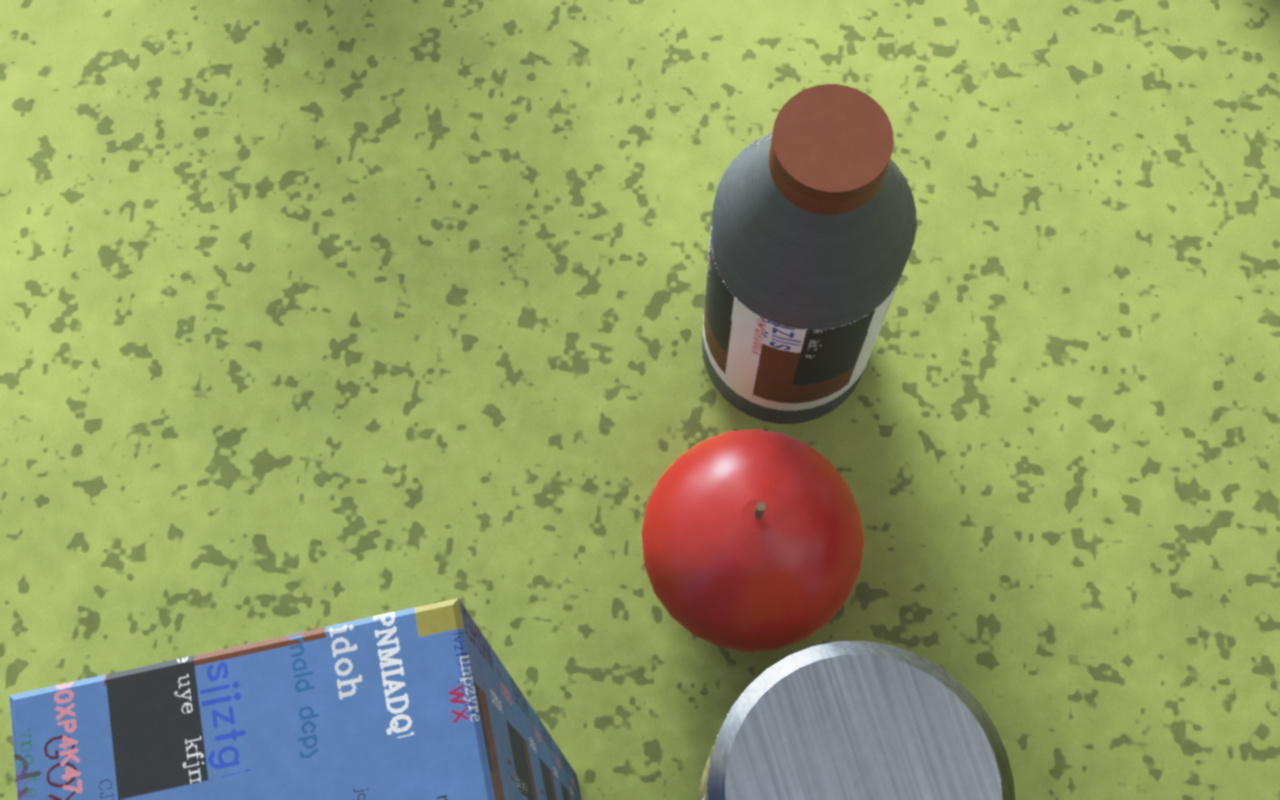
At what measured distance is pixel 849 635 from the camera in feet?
1.553

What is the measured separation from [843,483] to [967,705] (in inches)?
3.88

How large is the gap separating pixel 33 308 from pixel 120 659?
0.129 m

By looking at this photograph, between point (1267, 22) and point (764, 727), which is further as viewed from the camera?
point (1267, 22)

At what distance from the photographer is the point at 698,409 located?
0.498 m

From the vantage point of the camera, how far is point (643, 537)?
44.6 cm

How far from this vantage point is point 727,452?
1.427 feet

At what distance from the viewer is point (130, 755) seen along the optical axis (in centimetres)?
17.8

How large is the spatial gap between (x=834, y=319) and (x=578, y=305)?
12.8 cm

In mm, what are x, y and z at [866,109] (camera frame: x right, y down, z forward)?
(56, -72, 368)

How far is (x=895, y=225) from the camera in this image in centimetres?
39.4

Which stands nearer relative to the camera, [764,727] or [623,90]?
[764,727]

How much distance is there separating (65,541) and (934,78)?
0.342 metres

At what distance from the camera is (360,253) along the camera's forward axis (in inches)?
20.37

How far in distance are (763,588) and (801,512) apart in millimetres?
24

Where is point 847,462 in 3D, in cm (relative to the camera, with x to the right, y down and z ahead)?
(6.9, 2.1, 49.2)

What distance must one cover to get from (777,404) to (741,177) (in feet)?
0.333

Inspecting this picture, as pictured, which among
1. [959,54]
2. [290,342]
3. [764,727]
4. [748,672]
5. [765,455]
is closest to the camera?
[764,727]

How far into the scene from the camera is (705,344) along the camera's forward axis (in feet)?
1.595

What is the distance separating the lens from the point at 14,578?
482 mm

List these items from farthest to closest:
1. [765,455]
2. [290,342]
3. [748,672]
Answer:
[290,342] > [748,672] > [765,455]

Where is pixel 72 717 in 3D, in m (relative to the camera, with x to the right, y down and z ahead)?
(-0.069, 0.039, 0.180)
